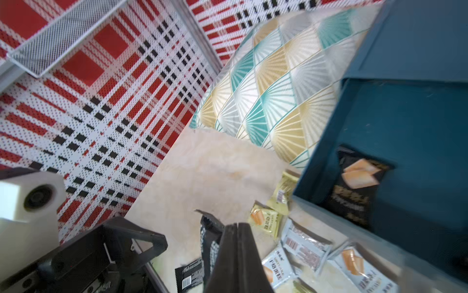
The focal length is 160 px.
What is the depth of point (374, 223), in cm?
16.2
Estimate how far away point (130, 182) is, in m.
0.640
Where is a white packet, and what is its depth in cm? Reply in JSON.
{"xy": [311, 250], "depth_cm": 28.2}
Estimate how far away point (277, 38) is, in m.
0.379
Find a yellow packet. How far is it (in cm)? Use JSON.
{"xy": [277, 203], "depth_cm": 34.3}
